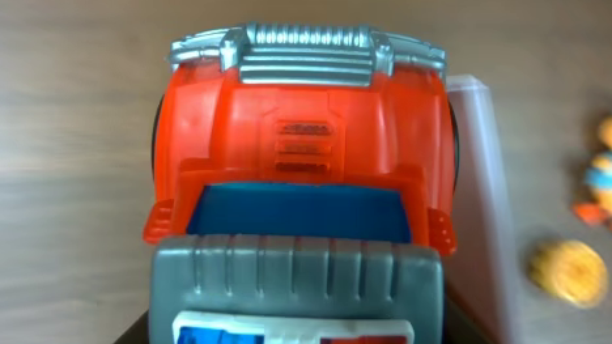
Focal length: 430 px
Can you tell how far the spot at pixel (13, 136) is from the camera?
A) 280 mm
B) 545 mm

A

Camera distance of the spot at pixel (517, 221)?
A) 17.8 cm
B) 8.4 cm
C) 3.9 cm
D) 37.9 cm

D

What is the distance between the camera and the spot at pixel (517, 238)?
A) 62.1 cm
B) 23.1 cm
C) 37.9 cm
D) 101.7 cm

C

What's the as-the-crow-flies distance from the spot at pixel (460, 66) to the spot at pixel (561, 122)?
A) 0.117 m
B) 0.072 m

A

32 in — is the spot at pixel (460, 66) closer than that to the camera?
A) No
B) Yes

B

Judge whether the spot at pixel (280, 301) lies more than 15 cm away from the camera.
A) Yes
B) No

B

